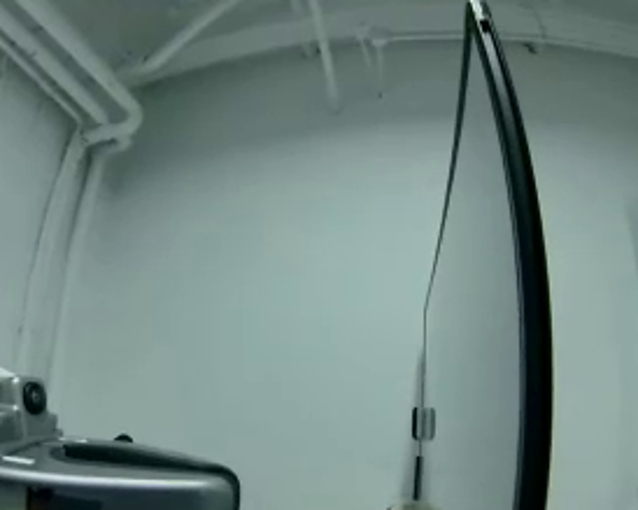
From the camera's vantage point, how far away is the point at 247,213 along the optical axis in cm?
190.8

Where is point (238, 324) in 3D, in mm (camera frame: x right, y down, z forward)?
(-394, 333, 1668)

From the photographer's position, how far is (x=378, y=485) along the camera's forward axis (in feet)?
4.126

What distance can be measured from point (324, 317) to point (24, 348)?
4.898 feet

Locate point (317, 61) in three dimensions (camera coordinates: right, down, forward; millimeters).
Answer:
(0, -1272, 2279)

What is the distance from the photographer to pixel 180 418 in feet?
5.047

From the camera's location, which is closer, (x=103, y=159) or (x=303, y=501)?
(x=303, y=501)

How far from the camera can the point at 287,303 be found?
1659 mm

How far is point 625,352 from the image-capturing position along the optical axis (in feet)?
4.146

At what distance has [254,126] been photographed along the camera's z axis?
7.050 feet

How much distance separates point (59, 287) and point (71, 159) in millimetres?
731

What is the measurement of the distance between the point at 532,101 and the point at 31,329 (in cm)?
293.2

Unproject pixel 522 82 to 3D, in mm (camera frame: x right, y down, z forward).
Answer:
(1180, -1059, 1926)

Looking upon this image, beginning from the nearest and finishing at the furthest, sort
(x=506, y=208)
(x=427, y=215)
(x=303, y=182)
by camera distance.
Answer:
(x=506, y=208), (x=427, y=215), (x=303, y=182)

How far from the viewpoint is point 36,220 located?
159.9 centimetres

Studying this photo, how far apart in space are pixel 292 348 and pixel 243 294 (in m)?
0.379

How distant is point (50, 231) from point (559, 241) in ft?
8.358

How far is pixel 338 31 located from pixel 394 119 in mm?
623

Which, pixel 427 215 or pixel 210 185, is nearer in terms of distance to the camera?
pixel 427 215

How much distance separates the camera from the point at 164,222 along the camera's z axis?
6.626ft

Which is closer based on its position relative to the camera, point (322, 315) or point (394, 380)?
point (394, 380)

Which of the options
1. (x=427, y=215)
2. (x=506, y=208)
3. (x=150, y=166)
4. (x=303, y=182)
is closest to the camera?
(x=506, y=208)

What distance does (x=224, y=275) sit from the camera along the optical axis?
179.0 centimetres
